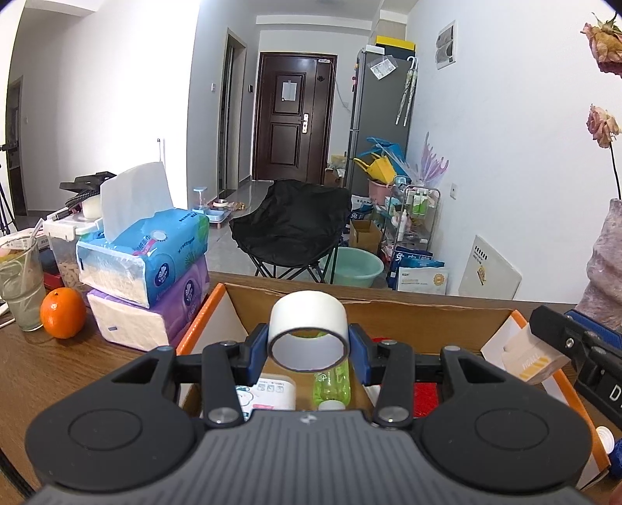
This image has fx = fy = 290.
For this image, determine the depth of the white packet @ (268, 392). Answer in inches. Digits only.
8
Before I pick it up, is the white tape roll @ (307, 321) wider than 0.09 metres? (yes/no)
No.
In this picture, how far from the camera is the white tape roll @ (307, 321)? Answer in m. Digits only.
0.13
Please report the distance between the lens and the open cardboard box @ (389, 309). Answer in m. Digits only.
0.28
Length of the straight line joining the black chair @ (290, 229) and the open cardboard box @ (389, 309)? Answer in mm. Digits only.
1298
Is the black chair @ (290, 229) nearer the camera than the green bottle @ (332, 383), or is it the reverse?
green bottle
